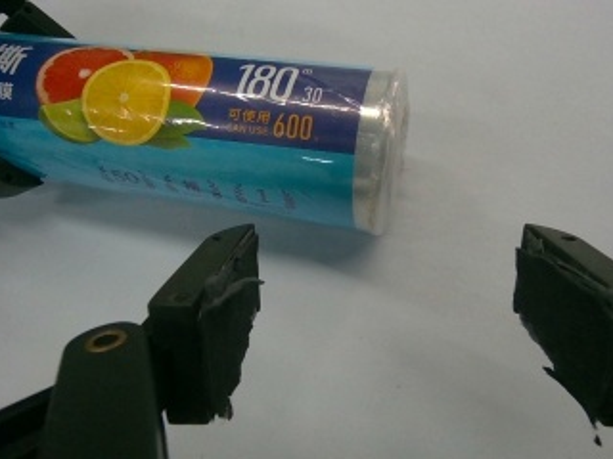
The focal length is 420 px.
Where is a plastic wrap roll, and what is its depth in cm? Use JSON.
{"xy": [269, 136], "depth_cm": 13.1}
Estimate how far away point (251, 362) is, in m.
0.162
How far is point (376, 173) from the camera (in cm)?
13.1
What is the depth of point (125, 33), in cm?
24.4
